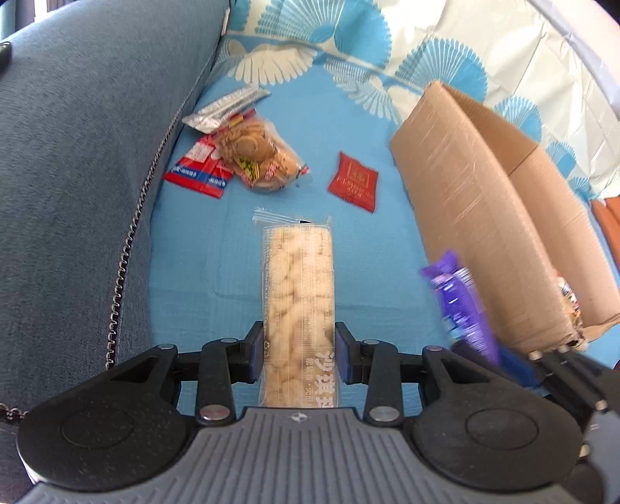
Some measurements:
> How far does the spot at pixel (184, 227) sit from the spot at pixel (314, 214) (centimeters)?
12.3
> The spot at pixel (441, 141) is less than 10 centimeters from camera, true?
No
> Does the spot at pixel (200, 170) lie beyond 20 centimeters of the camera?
Yes
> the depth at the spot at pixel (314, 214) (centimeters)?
27.9
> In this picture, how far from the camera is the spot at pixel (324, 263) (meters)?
0.147
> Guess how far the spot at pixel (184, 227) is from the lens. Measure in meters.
0.234
